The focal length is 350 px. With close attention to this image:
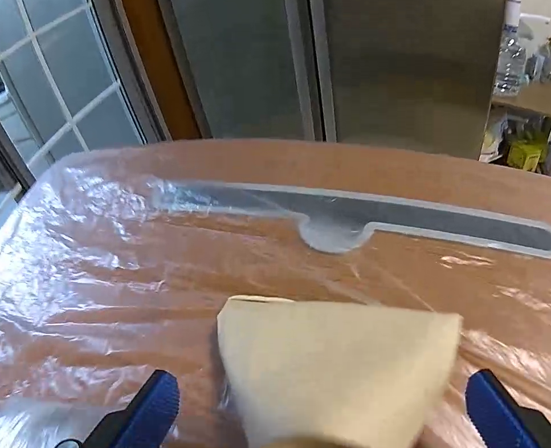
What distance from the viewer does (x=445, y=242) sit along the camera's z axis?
0.567ft

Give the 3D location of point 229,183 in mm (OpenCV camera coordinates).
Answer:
(-32, -28, 241)

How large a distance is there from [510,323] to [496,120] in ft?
4.699

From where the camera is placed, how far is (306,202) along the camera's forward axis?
0.699ft

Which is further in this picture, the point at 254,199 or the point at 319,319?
the point at 254,199

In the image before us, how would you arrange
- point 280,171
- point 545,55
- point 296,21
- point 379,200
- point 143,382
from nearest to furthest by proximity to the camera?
point 143,382
point 379,200
point 280,171
point 296,21
point 545,55

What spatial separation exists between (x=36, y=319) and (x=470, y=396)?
0.256m

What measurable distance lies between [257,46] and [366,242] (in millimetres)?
864

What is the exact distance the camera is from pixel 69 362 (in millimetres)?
169

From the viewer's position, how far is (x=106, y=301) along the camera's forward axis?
7.58 inches

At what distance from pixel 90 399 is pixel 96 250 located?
0.353 ft

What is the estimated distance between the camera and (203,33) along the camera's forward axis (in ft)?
3.007

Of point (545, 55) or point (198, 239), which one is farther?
point (545, 55)

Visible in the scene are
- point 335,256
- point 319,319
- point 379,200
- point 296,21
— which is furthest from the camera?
point 296,21

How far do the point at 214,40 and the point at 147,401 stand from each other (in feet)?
3.378

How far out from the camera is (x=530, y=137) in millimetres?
1271

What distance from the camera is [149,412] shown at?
0.088 meters

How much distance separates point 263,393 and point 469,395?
0.071 meters

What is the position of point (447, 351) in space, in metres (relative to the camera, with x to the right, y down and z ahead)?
(0.058, 0.042, 0.102)

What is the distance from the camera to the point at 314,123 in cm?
99.3

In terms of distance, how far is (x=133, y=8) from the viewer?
0.897 metres

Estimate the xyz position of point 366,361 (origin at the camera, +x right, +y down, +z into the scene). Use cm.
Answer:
(2.9, 4.4, 10.4)
